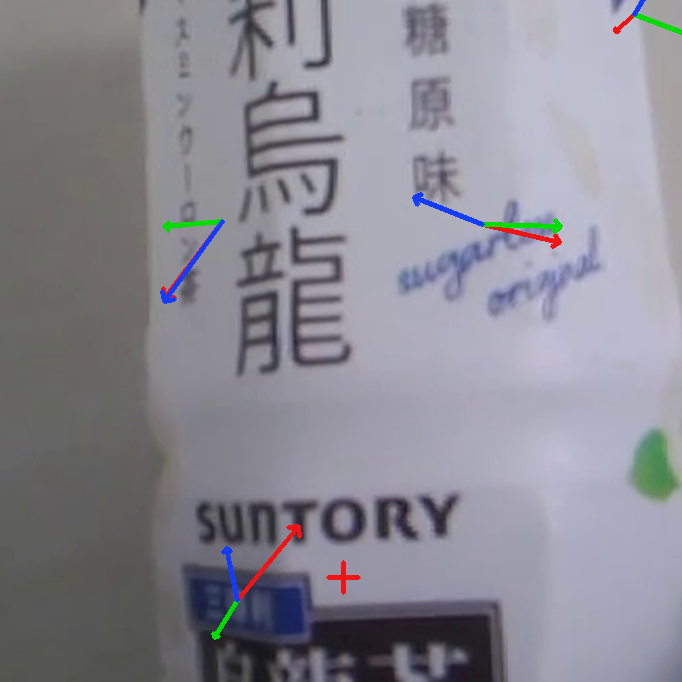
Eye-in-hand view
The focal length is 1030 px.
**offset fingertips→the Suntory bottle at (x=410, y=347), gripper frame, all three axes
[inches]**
0.1 in to the right, 1.3 in up, 0.5 in back

